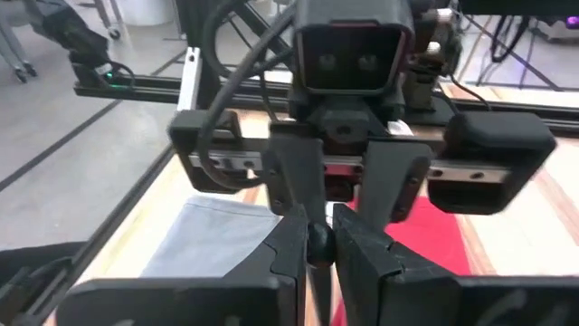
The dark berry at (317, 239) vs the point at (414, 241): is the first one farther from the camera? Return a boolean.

False

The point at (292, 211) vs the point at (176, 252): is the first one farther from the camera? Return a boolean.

False

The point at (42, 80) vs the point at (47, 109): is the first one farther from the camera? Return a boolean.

True

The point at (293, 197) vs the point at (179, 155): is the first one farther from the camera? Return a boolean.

False

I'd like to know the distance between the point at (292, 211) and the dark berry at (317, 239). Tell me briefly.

approx 12 millimeters

